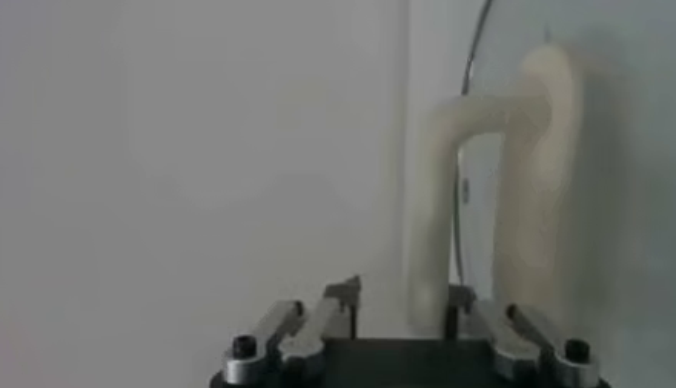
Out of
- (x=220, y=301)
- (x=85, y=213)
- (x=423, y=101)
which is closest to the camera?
(x=423, y=101)

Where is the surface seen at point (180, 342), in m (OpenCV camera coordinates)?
(-0.170, 0.161, 0.571)

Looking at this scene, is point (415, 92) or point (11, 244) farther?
point (11, 244)

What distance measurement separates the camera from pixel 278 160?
49.7 centimetres

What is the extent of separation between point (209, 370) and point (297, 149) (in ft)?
0.908

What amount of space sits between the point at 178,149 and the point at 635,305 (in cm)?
41.6

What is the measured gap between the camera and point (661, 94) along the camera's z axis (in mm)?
146

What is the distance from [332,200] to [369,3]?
0.193 meters

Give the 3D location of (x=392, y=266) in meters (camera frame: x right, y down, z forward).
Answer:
(0.059, 0.077, 0.546)

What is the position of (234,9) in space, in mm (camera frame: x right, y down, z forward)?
(-91, -162, 444)

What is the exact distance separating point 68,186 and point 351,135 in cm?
27.3

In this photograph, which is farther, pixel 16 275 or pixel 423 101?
pixel 16 275

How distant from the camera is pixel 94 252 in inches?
20.68

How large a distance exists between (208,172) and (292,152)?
0.275 feet

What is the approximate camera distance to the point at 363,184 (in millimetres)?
509

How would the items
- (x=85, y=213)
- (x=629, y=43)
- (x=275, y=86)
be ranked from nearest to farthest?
(x=629, y=43), (x=275, y=86), (x=85, y=213)

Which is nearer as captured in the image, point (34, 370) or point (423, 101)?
point (423, 101)

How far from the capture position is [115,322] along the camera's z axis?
1.828 feet

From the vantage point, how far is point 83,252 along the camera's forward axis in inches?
20.66

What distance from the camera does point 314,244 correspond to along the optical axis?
53.3 centimetres

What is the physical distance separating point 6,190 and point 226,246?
0.208 meters

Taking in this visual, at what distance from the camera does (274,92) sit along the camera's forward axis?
0.472m

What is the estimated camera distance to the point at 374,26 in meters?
0.452
